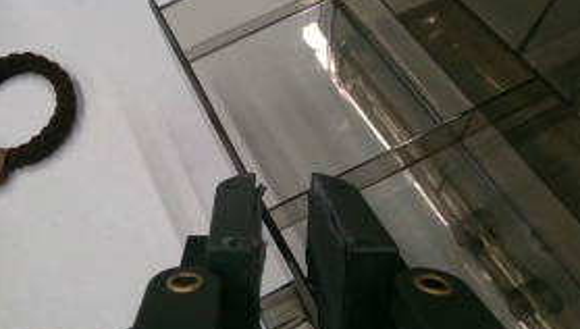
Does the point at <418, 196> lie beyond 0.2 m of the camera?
No

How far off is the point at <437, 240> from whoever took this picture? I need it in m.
That's 0.16 m.

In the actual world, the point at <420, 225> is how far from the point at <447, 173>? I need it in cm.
approx 2 cm

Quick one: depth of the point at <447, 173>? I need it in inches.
Maybe 7 in.

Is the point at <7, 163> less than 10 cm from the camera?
No

